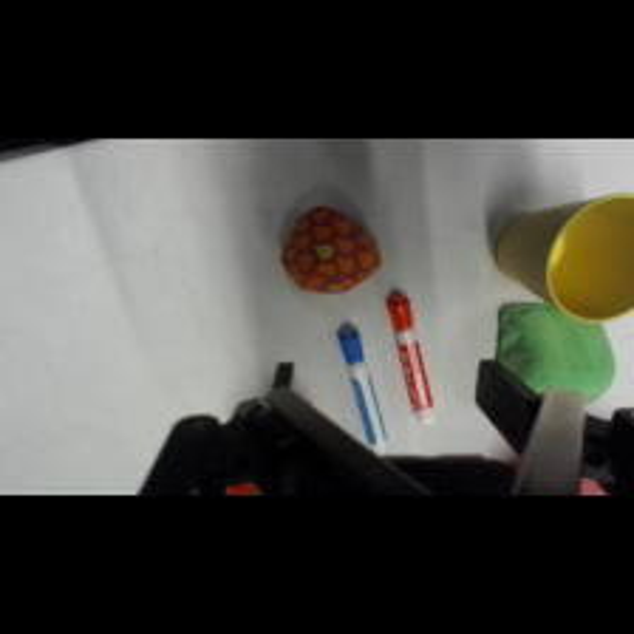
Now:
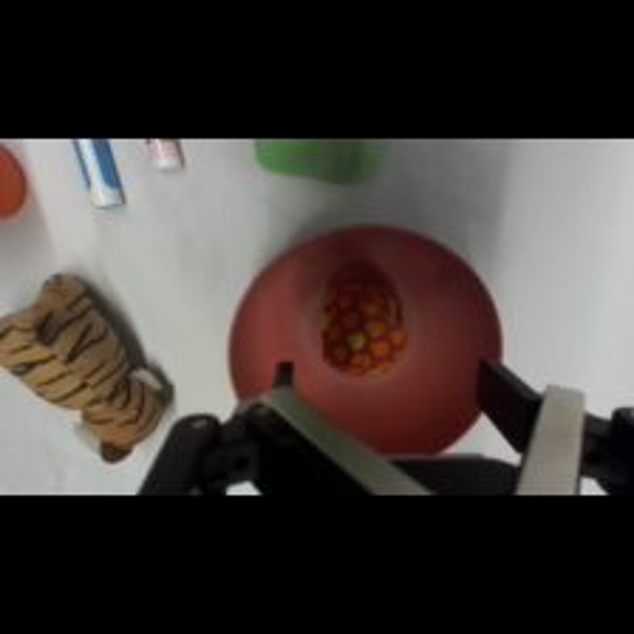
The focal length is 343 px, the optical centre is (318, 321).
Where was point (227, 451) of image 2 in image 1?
on the gripper
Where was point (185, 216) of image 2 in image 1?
[429, 441]
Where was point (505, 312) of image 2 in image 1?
out of view
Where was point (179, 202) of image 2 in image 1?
[426, 433]
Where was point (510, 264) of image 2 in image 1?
out of view
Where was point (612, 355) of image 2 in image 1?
out of view
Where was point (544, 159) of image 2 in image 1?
out of view
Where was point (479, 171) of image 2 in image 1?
out of view
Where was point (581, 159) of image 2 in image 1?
out of view
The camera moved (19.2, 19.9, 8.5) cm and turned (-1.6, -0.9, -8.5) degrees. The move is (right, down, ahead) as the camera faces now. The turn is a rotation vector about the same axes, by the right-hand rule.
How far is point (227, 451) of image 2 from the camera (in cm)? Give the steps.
Same point in image 1: it moves with the camera, so can't triangulate
Estimated depth ≈ 9.8 cm
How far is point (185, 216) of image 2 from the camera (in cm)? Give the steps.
Same point in image 1: (429, 441)
Lens distortion: small
With the camera's turn undone = (429, 441) rotated by (1.6, 0.9, 8.5) degrees = (416, 446)
Shift in x = 416 − 185 = 231 px
Pixels from centre = 416 − 318 = 98 px
Depth = (focal length × move right − pixels from centre × move ahead) / shift = (343 × 19.2 − 98 × 8.5) / 231 = (6585.6 − 833) / 231 = 5752.6 / 231 = 24.9 cm
